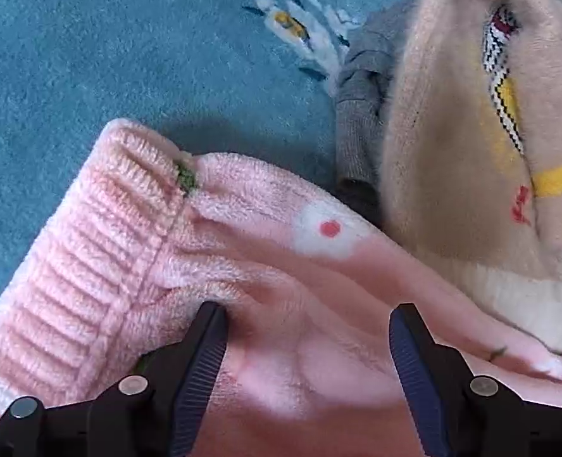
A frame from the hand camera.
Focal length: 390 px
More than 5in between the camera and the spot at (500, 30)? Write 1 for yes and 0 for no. 1
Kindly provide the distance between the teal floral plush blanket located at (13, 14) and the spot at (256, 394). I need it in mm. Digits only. 189
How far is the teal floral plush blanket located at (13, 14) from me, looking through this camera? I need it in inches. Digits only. 5.0
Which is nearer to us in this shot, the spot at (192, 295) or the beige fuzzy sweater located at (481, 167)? spot at (192, 295)
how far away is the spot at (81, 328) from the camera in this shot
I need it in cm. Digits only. 10.0
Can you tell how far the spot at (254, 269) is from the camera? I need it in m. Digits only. 0.130
